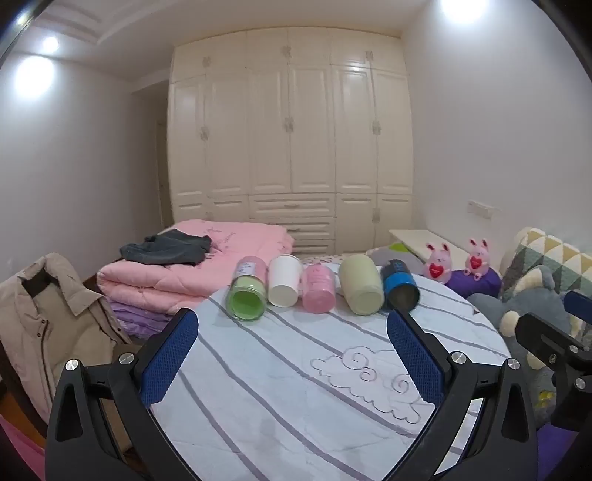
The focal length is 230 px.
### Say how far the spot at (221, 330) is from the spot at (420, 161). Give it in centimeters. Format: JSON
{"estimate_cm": 211.8}

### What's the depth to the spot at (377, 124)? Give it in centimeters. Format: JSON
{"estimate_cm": 179.7}

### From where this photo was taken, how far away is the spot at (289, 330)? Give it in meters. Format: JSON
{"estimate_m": 0.338}

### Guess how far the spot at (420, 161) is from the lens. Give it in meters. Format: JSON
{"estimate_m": 1.758}

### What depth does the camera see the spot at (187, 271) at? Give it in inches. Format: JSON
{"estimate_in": 35.1}

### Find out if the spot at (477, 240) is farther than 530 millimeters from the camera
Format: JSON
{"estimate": true}

